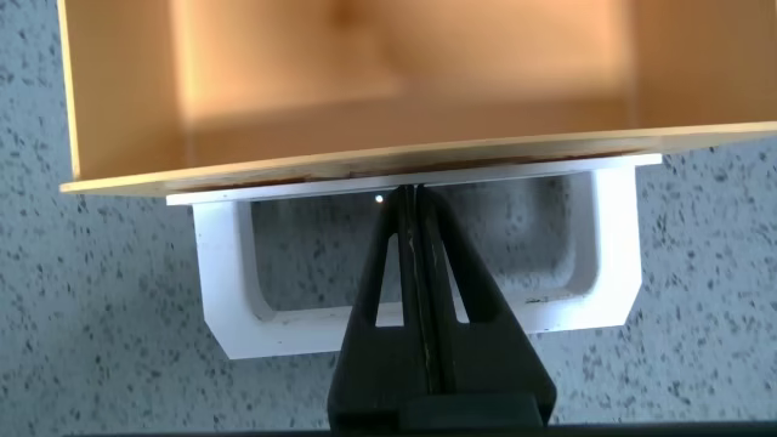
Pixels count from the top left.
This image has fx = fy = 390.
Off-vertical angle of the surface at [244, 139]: 87°
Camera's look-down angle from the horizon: 88°
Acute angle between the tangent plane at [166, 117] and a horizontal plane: 76°
